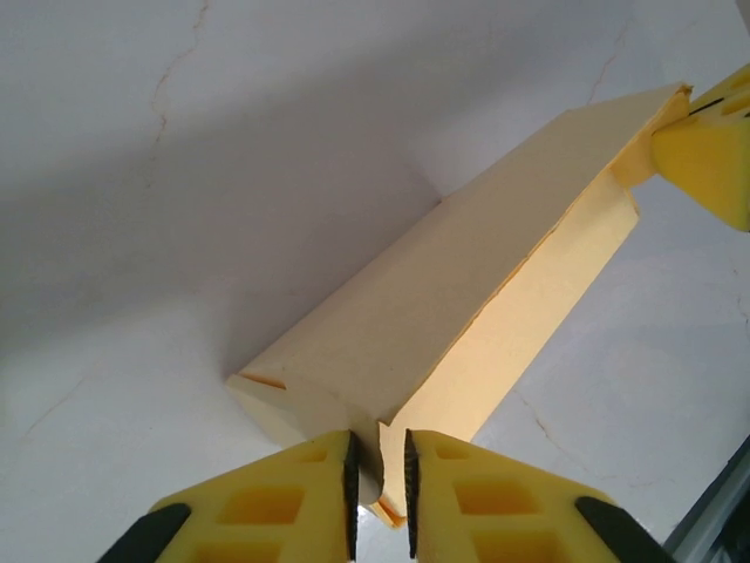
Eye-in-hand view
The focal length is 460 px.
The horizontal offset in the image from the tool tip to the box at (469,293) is 2.0 centimetres to the right.
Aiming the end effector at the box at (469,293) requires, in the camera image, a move up.
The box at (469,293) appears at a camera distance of 10.6 centimetres.
